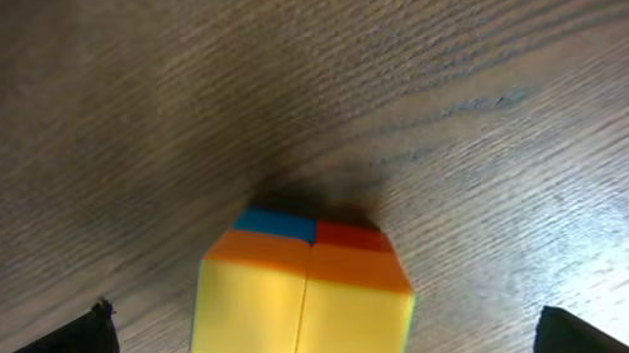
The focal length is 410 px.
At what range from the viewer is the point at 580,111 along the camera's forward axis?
0.132m

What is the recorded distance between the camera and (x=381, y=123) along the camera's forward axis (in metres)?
0.135

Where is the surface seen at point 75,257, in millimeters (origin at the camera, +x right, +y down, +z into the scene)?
(-85, 29, 144)

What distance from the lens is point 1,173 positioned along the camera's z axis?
14.0 cm

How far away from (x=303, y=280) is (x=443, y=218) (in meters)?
0.066

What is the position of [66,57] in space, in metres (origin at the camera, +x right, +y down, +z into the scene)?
(-0.081, -0.039, 0.134)

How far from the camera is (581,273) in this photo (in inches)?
5.55

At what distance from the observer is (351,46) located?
0.131 meters

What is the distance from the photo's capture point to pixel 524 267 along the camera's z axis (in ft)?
0.462

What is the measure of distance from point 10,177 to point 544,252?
0.186 m

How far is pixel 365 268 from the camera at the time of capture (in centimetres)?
10.3

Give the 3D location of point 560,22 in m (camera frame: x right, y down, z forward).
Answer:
(0.077, -0.049, 0.128)

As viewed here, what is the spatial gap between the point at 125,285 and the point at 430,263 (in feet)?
0.354

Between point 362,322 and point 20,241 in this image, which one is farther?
point 20,241

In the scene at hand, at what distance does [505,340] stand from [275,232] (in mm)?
95

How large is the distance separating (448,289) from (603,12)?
0.102m

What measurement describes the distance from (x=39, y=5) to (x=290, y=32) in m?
0.081

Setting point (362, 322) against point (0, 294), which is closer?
point (362, 322)

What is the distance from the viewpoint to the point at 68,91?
0.135 m

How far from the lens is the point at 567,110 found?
0.435 feet
